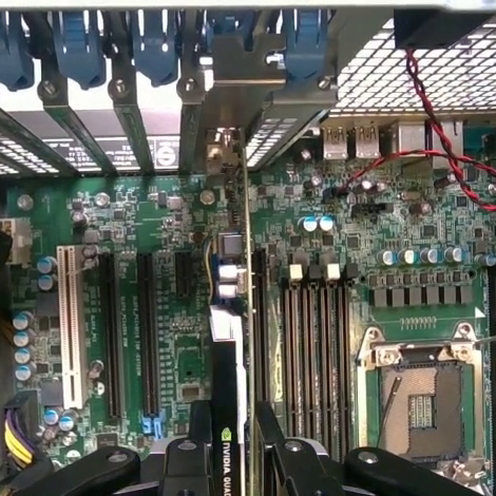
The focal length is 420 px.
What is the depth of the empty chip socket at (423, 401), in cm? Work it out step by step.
True span: about 5.7 cm
Edge pixels: (423, 364), (423, 461)
Span in pixels = 461 - 364 = 97 px
Depth = focal length * true span / span in pixels = 420 * 5.7 / 97 = 24.7 cm
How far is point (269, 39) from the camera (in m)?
0.118
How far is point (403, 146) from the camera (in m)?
0.212
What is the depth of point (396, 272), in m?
0.241
